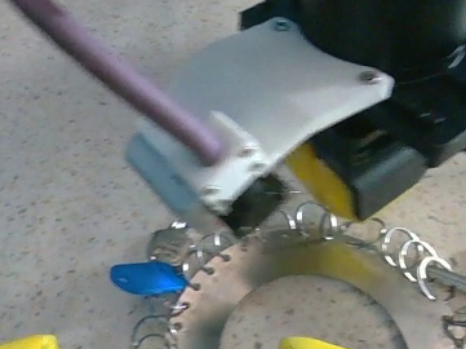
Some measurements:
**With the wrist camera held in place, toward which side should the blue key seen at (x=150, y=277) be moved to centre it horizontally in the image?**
right

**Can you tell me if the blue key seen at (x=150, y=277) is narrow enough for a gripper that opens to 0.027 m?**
yes

